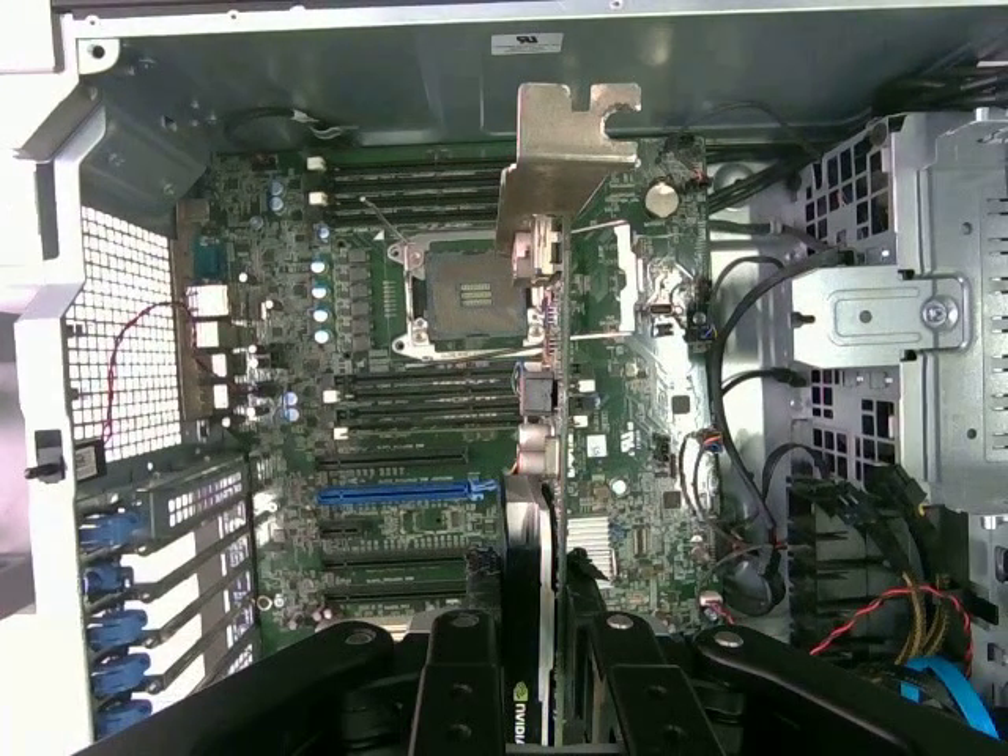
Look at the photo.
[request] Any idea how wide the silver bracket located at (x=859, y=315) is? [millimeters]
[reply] 47mm
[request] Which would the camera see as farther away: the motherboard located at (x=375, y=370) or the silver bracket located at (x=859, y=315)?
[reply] The motherboard
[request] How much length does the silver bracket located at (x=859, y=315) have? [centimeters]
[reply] 8.5cm
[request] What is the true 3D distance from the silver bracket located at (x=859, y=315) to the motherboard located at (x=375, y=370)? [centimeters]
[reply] 26.0cm
